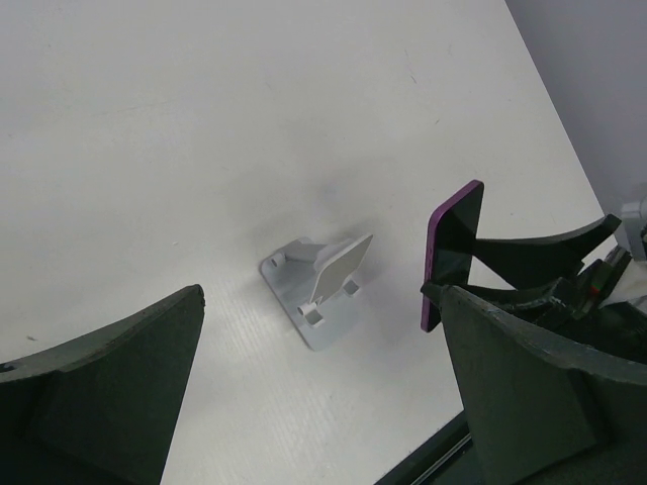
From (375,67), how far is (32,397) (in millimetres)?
549

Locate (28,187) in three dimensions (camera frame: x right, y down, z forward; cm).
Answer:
(-25.3, -5.2, 33.3)

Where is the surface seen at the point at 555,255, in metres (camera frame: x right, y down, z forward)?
(0.189, 0.005, 0.323)

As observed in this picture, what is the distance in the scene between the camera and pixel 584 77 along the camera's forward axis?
0.672 m

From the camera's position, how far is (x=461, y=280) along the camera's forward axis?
1.276 feet

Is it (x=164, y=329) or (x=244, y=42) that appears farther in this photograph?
(x=244, y=42)

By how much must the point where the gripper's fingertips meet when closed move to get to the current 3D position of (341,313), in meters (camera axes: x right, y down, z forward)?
(0.018, 0.053, 0.284)

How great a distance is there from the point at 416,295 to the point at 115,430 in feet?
1.388

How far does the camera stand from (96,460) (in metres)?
0.081

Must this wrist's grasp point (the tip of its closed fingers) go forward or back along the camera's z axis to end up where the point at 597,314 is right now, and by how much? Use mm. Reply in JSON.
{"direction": "forward", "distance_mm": 98}

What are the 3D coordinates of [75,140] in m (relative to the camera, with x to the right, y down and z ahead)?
(-0.227, -0.098, 0.356)

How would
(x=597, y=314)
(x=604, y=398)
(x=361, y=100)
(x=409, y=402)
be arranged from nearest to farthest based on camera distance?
(x=604, y=398), (x=597, y=314), (x=409, y=402), (x=361, y=100)

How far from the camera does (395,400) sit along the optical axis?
44.0cm

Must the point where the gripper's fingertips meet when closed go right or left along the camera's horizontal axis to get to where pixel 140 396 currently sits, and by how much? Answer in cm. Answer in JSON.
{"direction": "left", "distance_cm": 4.5}

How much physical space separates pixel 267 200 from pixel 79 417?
1.179ft

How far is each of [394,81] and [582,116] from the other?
1.295ft

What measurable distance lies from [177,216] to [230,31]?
0.228 metres

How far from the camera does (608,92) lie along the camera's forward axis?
2.146 ft

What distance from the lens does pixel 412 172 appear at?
51.9cm

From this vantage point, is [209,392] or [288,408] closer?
[209,392]

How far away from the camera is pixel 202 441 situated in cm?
35.0

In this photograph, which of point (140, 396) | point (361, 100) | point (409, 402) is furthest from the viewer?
point (361, 100)

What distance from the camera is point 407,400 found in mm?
447

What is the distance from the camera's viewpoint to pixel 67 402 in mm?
72

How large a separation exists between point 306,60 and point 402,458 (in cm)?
47.5

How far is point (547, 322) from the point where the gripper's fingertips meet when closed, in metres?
0.174

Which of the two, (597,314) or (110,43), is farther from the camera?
(110,43)
